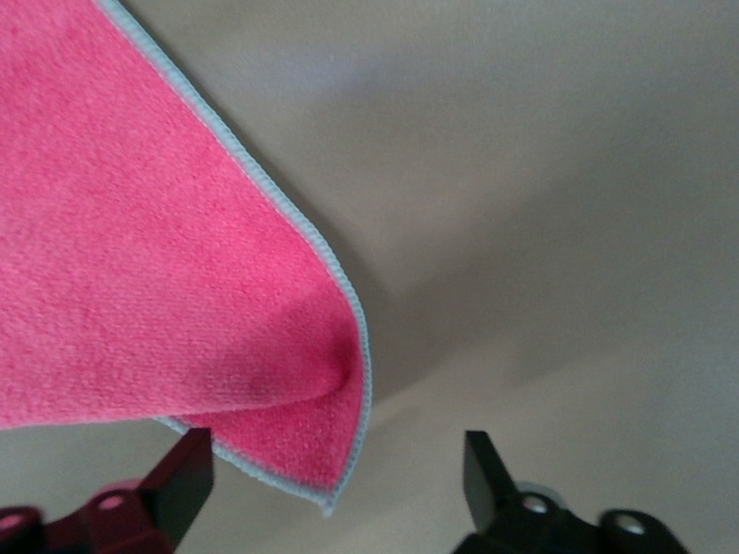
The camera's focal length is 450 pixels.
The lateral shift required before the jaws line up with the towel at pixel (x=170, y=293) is 6.3 cm left.
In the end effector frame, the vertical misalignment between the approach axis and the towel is 5.4 cm up.
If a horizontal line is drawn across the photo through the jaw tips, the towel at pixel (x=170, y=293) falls above it.
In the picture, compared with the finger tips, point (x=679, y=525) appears lower.
